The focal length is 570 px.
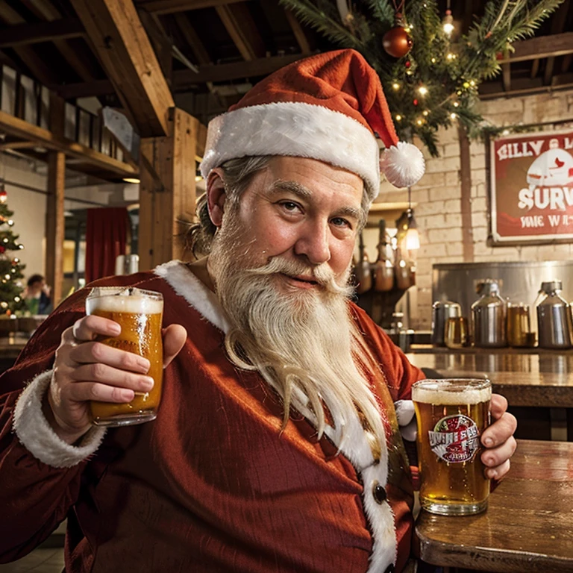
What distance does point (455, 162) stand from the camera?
20.5ft

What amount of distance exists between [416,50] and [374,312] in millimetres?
2879

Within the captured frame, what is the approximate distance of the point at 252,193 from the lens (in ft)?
4.17

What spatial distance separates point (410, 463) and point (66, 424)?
0.90 meters

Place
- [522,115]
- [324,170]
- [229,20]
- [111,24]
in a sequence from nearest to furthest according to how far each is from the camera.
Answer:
[324,170] → [111,24] → [229,20] → [522,115]

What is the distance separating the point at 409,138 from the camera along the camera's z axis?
160 inches

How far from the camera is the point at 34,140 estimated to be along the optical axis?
6664 mm

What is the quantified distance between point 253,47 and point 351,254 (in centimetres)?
469

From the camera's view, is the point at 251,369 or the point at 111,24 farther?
the point at 111,24

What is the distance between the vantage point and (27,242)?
385 inches

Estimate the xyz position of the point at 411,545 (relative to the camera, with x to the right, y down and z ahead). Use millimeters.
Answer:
(248, 514, 1123)

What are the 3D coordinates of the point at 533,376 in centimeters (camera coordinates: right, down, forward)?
(81, 29, 185)

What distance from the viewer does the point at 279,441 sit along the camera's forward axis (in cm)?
99

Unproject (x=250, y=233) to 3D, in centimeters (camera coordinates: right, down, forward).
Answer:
(-8, -12, 125)

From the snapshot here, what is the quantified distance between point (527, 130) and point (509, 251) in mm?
1269

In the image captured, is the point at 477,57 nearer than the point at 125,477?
No

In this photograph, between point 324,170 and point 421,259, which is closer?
point 324,170

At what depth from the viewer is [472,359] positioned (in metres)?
2.44

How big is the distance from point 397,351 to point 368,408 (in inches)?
15.8

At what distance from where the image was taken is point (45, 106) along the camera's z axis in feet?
22.0

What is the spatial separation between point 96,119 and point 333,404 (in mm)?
7672

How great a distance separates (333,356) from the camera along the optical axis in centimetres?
126

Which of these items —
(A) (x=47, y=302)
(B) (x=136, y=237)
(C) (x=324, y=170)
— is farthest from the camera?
(B) (x=136, y=237)
